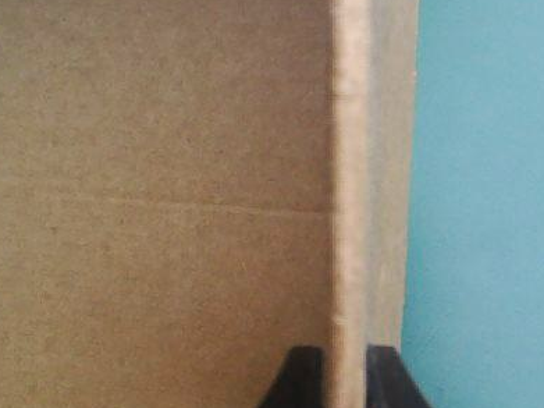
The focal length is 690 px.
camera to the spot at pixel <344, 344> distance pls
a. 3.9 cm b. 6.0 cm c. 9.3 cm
c.
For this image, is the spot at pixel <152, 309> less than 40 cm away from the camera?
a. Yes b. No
a.
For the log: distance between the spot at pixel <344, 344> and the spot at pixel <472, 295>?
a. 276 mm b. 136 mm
a.
